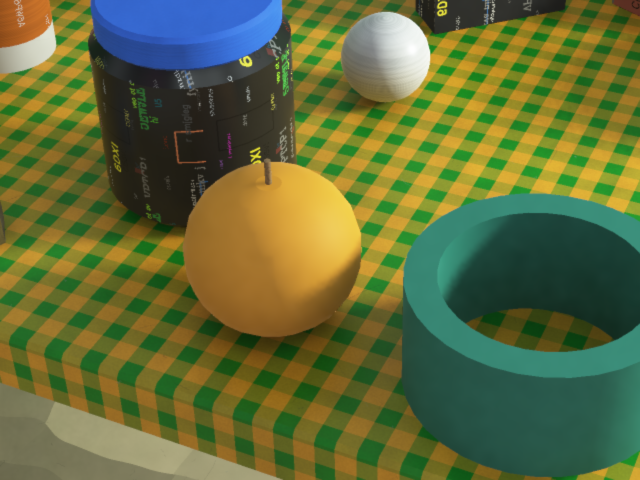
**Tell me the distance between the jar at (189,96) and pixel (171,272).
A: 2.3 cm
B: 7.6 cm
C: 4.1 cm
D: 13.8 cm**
B

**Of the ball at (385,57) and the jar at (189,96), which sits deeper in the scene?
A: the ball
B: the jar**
A

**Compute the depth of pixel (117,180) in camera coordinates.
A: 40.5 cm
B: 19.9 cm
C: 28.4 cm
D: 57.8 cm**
D

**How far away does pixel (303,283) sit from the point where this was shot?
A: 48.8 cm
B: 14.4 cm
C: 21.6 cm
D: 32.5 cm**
A

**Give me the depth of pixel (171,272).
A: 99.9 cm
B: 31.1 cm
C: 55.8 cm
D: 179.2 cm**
C

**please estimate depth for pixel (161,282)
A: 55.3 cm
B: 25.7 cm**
A

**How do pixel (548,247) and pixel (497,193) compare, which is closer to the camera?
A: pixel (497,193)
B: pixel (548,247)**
B

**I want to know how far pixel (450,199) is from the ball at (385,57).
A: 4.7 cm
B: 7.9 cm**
B

